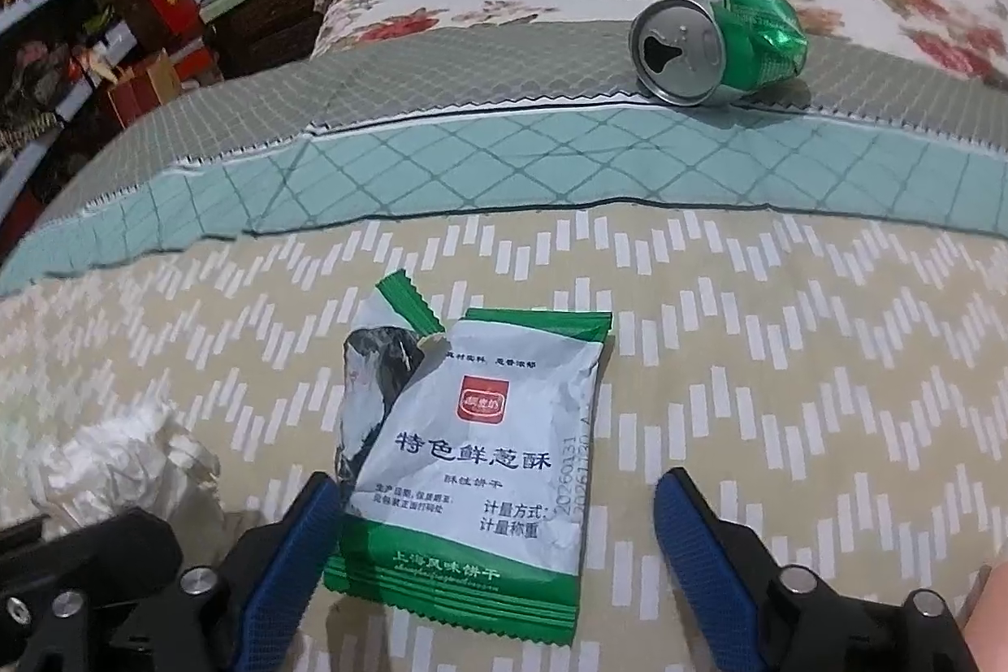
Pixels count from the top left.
### Estimate the width of the torn green-and-white snack wrapper at (473, 461): is it below 4 cm? Write 1 for yes and 0 for no.
0

### Which way in the image, up or down, should the robot move the torn green-and-white snack wrapper at (473, 461) to put it at the crushed green can at (717, 47)?
up

### To reach the torn green-and-white snack wrapper at (473, 461), which way would the crushed green can at (717, 47) need to slide across the image, right or left?
left

